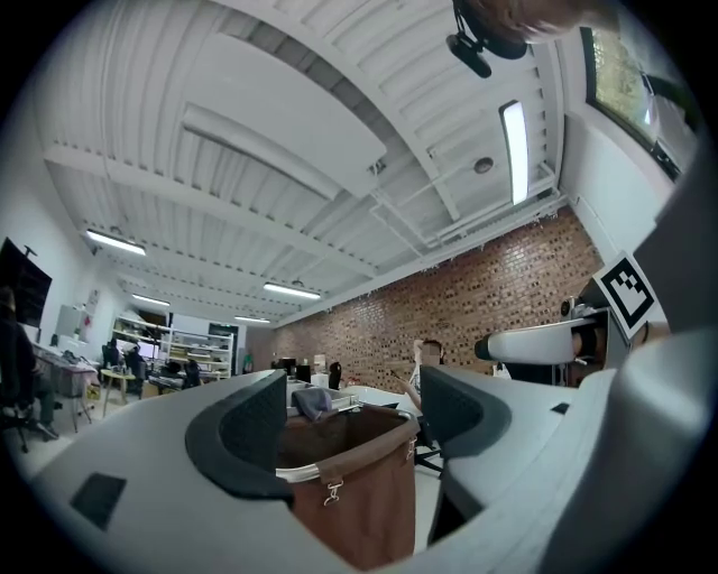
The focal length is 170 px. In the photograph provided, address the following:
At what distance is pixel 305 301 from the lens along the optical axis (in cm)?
489.8

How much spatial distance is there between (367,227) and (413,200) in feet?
2.30

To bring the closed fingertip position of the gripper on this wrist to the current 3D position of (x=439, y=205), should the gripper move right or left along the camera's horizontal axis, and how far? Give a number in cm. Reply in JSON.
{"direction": "right", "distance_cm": 113.4}

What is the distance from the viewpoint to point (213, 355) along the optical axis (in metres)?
4.19

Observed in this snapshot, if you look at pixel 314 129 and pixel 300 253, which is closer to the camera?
pixel 314 129

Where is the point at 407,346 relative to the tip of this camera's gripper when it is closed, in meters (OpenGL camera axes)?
(0.849, -0.983, -2.484)

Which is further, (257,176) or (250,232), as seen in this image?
(250,232)

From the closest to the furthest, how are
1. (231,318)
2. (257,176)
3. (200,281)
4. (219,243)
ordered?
(257,176), (219,243), (200,281), (231,318)

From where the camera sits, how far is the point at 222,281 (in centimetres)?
335.6

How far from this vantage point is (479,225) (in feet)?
7.02

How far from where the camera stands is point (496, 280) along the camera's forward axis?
1.92 metres

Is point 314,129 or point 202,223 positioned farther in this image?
point 202,223

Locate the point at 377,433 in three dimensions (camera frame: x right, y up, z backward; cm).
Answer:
(7.3, -49.9, -44.9)

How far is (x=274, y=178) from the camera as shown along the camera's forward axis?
1507mm

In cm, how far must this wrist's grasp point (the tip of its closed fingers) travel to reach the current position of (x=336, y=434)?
61.7

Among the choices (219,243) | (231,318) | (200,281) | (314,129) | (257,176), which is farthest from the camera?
(231,318)

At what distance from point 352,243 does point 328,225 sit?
0.57m

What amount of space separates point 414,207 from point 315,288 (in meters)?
3.04

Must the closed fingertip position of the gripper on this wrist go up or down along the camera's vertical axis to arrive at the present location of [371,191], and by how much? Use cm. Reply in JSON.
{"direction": "up", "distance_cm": 91.2}

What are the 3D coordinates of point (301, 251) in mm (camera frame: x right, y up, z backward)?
(-926, 552, -2773)

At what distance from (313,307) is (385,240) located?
9.697ft

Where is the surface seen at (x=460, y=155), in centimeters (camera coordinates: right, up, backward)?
(110.9, 136.3, -134.8)

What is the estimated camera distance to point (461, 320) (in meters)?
2.14

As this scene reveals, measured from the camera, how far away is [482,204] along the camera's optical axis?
1.91 meters

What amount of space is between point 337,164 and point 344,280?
9.726 feet

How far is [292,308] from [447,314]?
14.615ft

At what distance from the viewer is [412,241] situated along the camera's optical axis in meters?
2.69
